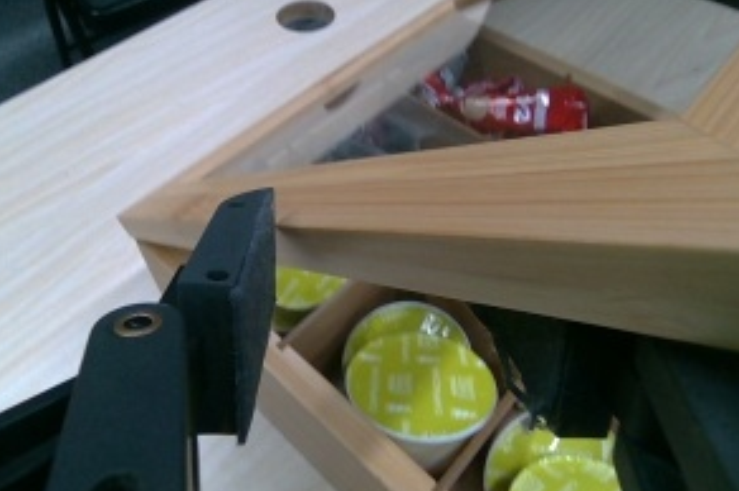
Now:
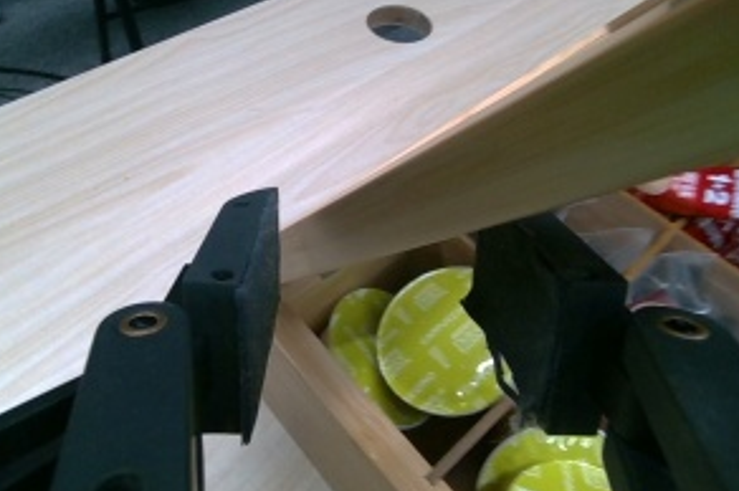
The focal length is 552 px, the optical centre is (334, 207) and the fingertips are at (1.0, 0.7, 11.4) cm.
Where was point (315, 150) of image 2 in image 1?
[230, 132]
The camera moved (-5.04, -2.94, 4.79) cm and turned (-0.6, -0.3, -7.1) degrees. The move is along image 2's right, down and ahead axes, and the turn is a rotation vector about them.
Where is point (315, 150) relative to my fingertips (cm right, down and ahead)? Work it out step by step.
In image 1: (230, 132)
Lens distortion: small
Corrected for the turn = (230, 132) rotated by (0.6, 0.3, 7.1) degrees = (243, 114)
Parallax in x = 243 - 315 = -72 px
Pixels from centre = 243 - 334 = -91 px
Depth = (focal length * move right - pixels from centre * move ahead) / parallax = (552 * (-5.04) - (-91) * 4.79) / (-72) = (-2782.08 - (-435.89)) / (-72) = -2346.19 / (-72) = 32.6 cm
Right of the camera = (x - centre x) * depth / focal length = (315 - 334) * 32.6 / 552 = -1.1 cm
Down from the camera = (y - centre y) * depth / focal length = (150 - 207) * 32.6 / 552 = -3.4 cm
Offset = (right, down, depth) - fingertips = (-1.1, -3.4, 32.6) - (1.0, 0.7, 11.4) = (-2.1, -4.1, 21.2) cm
Would the fingertips close on that exact spot? no
